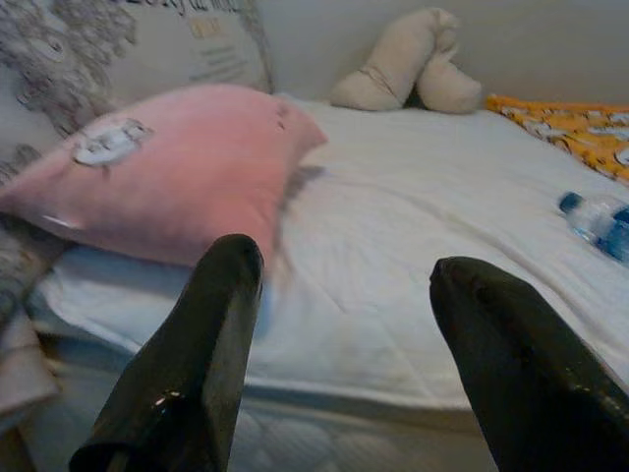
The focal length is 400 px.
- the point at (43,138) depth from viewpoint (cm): 43.7
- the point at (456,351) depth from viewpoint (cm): 9.0
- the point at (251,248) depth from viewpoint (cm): 9.8
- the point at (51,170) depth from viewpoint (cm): 36.9
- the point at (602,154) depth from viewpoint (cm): 88.0
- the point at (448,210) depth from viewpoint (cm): 59.4
